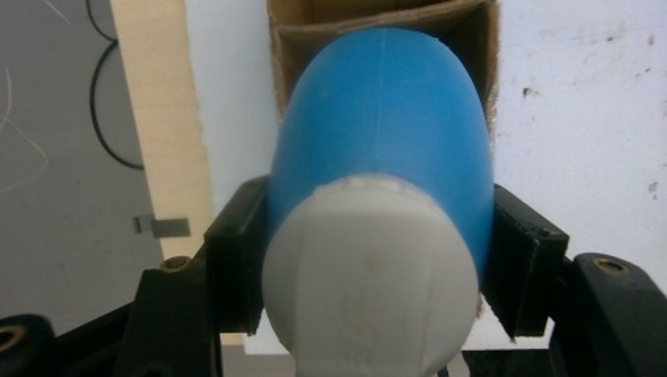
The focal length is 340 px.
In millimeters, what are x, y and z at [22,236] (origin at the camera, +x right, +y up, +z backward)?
(-1108, -169, -1207)

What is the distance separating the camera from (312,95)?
0.08m

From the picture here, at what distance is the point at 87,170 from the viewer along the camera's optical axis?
1.13 metres

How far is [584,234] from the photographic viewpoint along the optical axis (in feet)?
1.05

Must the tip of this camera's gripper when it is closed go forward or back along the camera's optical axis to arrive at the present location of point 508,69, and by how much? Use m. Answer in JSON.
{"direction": "forward", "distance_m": 0.184}

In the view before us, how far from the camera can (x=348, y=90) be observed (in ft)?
0.26

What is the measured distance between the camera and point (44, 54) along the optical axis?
3.486ft

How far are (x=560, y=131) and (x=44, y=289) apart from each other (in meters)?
1.64

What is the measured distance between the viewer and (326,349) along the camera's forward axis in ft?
0.20

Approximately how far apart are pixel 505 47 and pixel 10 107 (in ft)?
4.80

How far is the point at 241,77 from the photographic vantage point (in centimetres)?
32.7

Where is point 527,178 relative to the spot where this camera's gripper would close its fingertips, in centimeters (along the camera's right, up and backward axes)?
(17.0, 1.7, -20.1)

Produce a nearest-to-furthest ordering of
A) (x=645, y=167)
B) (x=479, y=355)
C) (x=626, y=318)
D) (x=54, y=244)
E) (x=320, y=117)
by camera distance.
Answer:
(x=626, y=318), (x=320, y=117), (x=645, y=167), (x=479, y=355), (x=54, y=244)

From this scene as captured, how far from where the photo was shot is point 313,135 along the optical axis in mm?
78

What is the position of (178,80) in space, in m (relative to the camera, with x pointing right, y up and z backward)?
(-0.159, 0.111, -0.348)

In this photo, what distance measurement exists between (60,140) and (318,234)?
1.40 m

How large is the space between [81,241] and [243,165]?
1175 millimetres

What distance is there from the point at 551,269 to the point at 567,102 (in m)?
0.29

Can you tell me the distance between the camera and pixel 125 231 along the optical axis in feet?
3.80

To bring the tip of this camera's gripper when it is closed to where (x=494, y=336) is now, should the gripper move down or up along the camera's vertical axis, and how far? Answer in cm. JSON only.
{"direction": "down", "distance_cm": 14.6}

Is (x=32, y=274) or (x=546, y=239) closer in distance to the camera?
(x=546, y=239)

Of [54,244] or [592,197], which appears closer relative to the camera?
[592,197]

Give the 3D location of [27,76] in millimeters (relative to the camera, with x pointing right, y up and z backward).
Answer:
(-977, 361, -1082)

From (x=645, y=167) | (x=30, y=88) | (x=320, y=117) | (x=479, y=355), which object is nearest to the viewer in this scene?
(x=320, y=117)

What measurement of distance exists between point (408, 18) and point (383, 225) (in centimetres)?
12.9

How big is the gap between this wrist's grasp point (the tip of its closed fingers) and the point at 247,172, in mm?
251

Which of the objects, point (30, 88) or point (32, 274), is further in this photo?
point (32, 274)
